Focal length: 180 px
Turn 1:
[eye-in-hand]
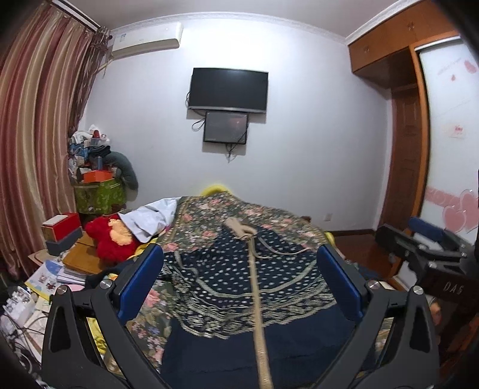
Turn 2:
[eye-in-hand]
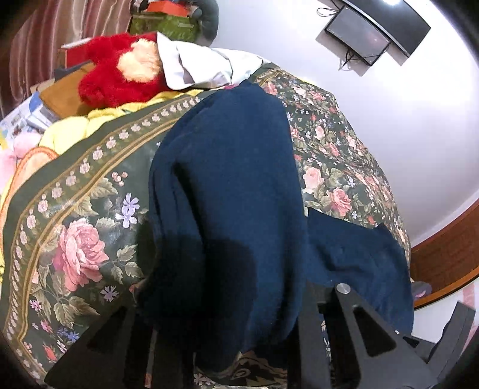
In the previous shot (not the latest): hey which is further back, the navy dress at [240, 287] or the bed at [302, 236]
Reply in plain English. Of the navy dress at [240, 287] and the bed at [302, 236], the more distant from the viewpoint is the bed.
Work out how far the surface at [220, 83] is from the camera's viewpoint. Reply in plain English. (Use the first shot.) From where the picture was taken, the surface at [220, 83] is about 1.53 meters away.
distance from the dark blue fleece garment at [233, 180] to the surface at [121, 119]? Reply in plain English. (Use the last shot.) The distance from the dark blue fleece garment at [233, 180] to the surface at [121, 119] is 0.19 meters.
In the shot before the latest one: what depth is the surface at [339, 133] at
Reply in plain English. Along the camera's viewing axis, the surface at [339, 133] is 1.75 meters out.
